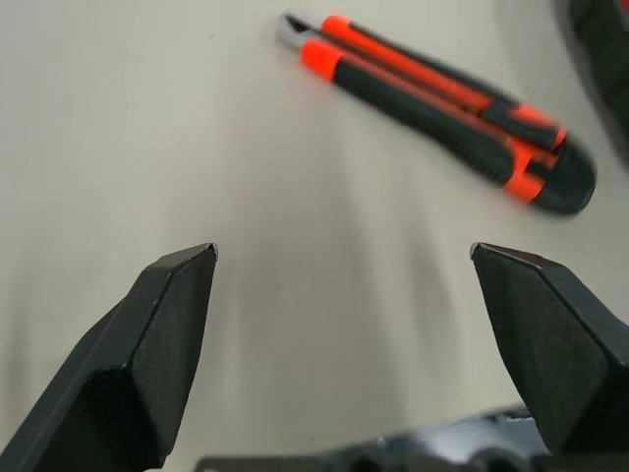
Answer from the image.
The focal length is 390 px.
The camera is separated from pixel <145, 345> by 6.2 cm.
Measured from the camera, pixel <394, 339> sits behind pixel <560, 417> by 7.1 cm.
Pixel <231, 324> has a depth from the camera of 13.4 cm.
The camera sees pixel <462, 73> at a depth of 17.0 cm.
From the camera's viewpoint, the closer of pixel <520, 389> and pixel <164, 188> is pixel <520, 389>.
